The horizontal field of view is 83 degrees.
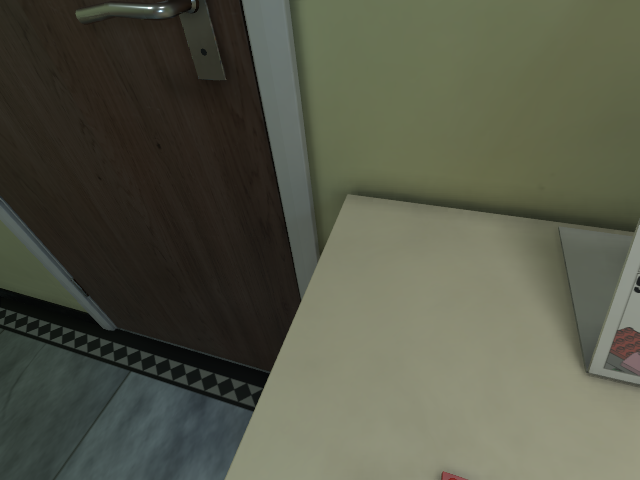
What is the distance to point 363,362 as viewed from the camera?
33.7 cm

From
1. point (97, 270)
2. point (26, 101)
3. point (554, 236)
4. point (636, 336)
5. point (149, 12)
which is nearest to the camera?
point (636, 336)

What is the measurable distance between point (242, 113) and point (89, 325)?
4.066 ft

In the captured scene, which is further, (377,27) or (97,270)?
(97,270)

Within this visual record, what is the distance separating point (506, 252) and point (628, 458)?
21.2 cm

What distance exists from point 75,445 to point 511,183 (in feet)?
4.297

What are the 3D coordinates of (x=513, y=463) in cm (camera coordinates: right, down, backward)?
(14.6, 16.9, -27.1)

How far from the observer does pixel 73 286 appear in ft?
3.727

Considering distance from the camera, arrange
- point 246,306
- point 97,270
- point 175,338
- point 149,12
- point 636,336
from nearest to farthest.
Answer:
point 636,336 → point 149,12 → point 246,306 → point 97,270 → point 175,338

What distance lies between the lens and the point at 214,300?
0.923m

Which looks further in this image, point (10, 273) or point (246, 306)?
point (10, 273)

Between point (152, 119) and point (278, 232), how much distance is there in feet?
0.891

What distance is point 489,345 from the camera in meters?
0.339

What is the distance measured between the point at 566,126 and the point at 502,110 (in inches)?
2.64

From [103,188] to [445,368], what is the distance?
72.2 cm

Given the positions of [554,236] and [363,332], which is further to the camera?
[554,236]

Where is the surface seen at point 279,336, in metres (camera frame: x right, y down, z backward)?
(-0.107, 0.256, -0.950)

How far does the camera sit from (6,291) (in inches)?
55.51

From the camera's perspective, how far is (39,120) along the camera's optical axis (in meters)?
0.646

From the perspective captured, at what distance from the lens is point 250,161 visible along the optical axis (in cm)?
55.6

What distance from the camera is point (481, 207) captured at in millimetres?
482

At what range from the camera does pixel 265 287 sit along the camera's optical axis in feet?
2.627

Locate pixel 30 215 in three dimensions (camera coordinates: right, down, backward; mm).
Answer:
(-739, -63, -915)
